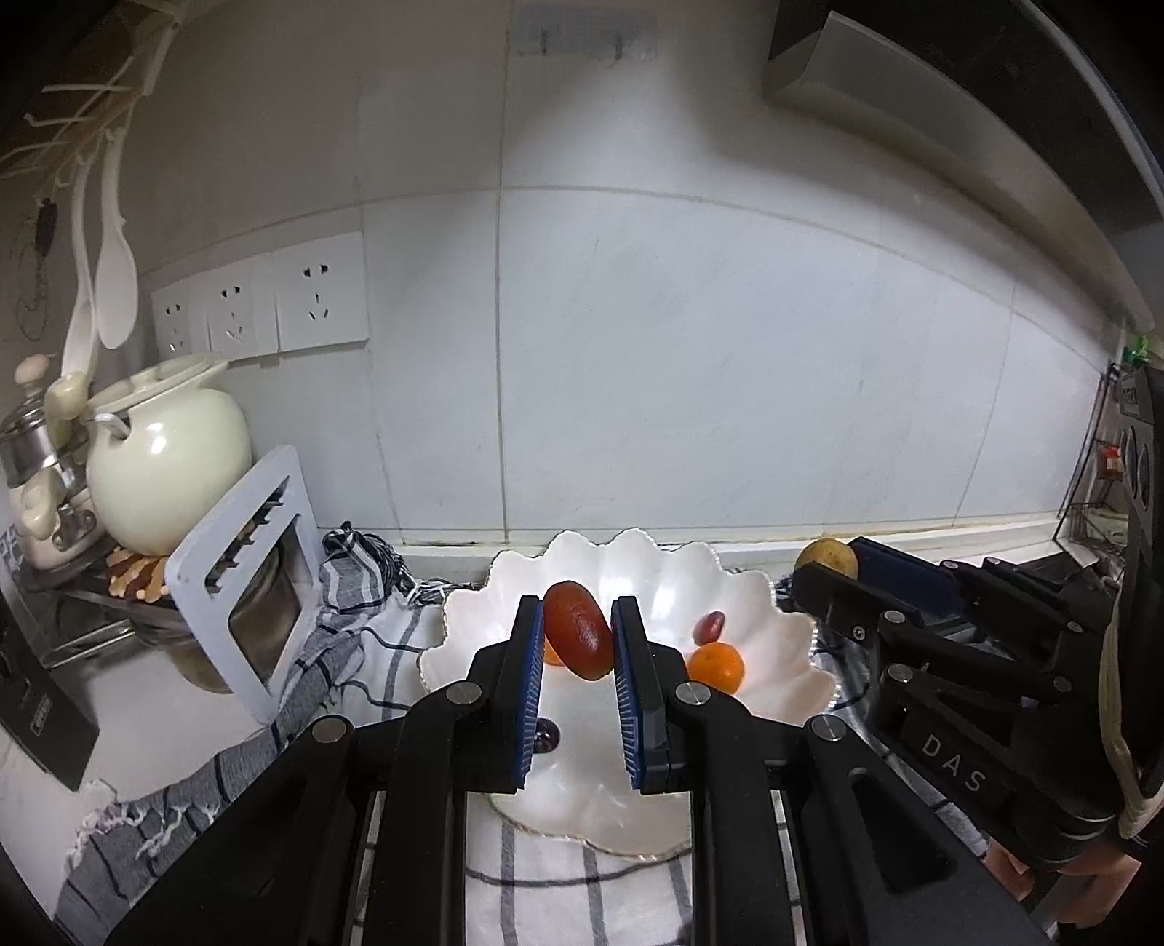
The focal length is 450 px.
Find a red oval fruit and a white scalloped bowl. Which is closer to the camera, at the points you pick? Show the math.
Red oval fruit: at (580, 635), depth ≈ 11.6 cm
White scalloped bowl: at (575, 793), depth ≈ 24.4 cm
Compare the depths: 11.6 < 24.4
Closer: red oval fruit
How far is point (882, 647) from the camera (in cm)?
9.8
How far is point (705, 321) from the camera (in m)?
0.33
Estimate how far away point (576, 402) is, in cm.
36.1
